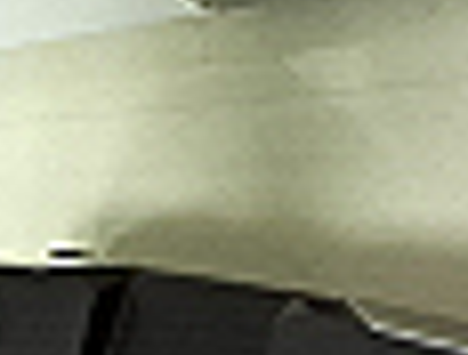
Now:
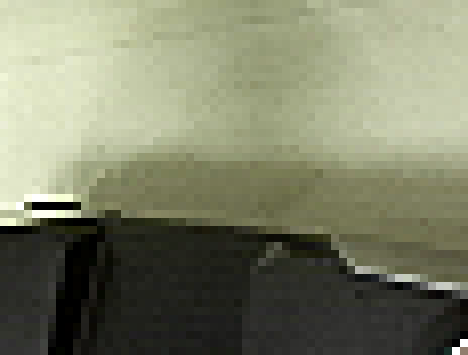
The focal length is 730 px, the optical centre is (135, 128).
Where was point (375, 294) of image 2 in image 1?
[391, 352]
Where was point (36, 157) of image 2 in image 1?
[60, 207]
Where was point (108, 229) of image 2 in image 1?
[132, 280]
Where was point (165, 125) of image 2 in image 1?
[187, 187]
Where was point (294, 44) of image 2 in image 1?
[315, 121]
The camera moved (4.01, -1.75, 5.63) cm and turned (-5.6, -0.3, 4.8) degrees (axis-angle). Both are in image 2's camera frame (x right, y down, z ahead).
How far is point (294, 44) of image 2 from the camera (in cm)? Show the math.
Match in image 1: (315, 121)
Lens distortion: small
With the camera's turn undone = (315, 121) rotated by (5.6, 0.3, -4.8) degrees = (316, 34)
Shift in x = 316 - 294 = 22 px
Pixels from centre = 316 - 135 = 181 px
Depth = (focal length × move right - pixels from centre × move ahead) / shift = (730 × 4.01 - 181 × 5.63) / 22 = (2927.3 - 1019.03) / 22 = 1908.27 / 22 = 86.7 cm
